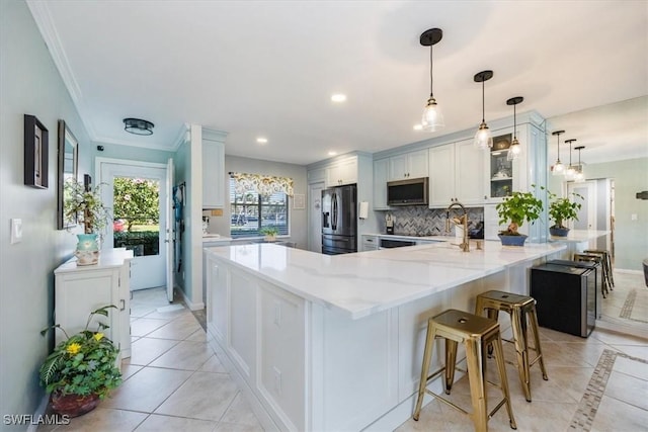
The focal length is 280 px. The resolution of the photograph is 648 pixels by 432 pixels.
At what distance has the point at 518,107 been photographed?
121 inches

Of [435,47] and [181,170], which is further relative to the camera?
[181,170]

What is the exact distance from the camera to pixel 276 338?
58.6 inches

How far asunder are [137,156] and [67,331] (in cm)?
330

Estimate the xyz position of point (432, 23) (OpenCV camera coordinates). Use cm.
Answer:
(67, -118, 172)

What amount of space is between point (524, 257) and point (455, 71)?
5.14 ft

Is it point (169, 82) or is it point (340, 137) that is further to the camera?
point (340, 137)

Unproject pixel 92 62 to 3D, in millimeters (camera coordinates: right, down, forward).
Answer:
(-1783, -1186, 2164)

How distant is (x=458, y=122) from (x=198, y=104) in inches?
122

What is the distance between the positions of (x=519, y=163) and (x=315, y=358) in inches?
134

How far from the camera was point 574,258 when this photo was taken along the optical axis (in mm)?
3758

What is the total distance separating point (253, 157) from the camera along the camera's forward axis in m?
5.62

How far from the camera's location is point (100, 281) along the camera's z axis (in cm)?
210

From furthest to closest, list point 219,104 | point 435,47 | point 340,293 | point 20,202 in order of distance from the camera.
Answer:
point 219,104 → point 435,47 → point 20,202 → point 340,293

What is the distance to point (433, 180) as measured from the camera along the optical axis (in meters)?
4.35

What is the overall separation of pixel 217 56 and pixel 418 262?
209cm

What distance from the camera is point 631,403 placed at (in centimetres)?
179

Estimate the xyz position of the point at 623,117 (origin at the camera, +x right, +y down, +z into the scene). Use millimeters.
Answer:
(3480, -1142, 3266)

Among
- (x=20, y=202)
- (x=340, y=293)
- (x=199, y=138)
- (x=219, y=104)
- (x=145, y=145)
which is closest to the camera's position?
(x=340, y=293)

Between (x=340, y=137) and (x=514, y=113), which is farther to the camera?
(x=340, y=137)

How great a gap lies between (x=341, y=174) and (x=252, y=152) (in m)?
1.73

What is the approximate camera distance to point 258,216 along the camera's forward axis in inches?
231

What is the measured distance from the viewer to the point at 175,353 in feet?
8.23
